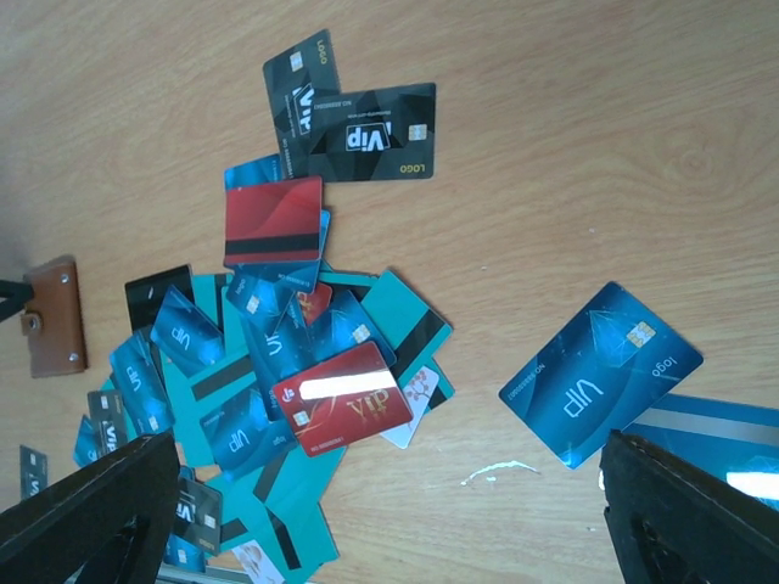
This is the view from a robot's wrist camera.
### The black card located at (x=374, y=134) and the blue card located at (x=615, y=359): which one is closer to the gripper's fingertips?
The blue card

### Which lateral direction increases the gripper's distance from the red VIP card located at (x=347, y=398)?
Right

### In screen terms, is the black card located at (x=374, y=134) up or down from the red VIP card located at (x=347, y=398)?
Up

